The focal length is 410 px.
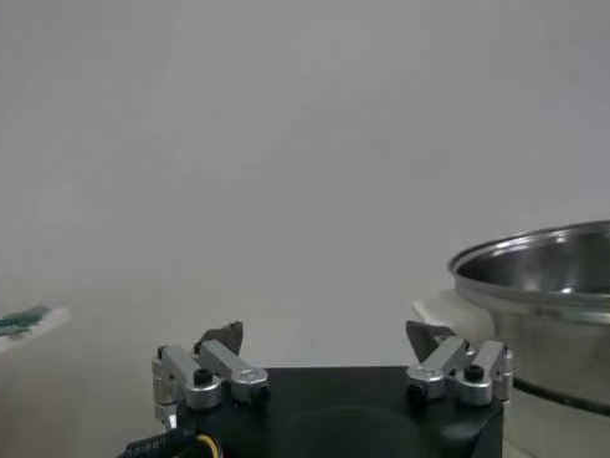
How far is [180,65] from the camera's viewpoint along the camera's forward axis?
2.023 ft

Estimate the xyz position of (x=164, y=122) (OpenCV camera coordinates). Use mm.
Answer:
(-215, -162, 625)

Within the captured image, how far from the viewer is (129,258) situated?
64.7 cm

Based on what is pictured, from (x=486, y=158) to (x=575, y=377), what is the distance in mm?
436

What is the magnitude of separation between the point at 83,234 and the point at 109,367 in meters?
0.223

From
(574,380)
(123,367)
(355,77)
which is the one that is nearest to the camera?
(574,380)

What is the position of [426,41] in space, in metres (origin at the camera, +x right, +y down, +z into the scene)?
(0.182, -0.278, 0.609)

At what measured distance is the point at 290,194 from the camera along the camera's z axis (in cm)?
63.4

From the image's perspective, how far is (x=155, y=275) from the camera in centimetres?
65.0

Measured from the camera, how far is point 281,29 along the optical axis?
24.07 inches

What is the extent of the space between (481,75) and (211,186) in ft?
1.447

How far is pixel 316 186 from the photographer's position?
0.632 meters

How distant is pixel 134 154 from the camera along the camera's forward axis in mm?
630

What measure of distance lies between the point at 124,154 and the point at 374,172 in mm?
387

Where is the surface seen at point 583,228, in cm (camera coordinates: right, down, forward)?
(31.1, -0.1, 45.3)

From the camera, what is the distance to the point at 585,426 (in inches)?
9.88

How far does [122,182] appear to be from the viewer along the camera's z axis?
2.082ft

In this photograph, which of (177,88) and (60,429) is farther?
(60,429)

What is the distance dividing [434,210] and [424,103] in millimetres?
162

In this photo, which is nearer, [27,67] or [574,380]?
[574,380]

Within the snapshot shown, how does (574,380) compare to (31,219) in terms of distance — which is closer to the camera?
(574,380)

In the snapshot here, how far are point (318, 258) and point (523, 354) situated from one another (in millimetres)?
390

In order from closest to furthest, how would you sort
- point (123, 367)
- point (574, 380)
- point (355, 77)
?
point (574, 380)
point (355, 77)
point (123, 367)
